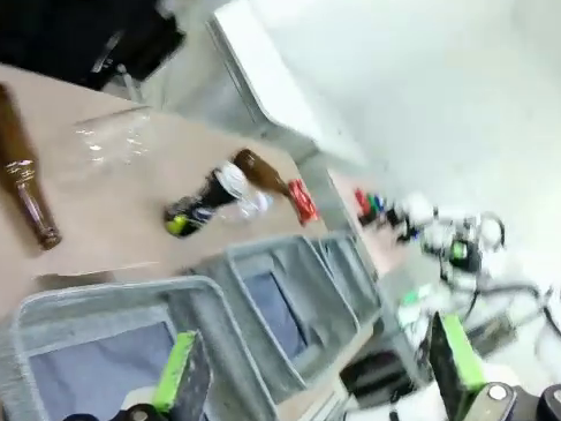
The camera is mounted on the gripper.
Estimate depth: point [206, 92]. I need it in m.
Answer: Approximately 2.12 metres.
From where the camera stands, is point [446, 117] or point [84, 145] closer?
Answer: I'd say point [84, 145].
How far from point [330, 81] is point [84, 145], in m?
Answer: approx 2.54 metres
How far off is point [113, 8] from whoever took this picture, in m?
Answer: Looks like 0.63 metres.
